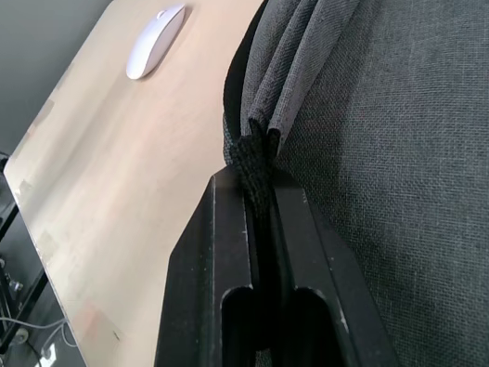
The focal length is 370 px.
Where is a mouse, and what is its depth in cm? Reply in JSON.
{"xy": [153, 42], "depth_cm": 41.3}
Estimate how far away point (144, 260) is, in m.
0.260
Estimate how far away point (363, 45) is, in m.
0.120
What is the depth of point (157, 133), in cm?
33.6
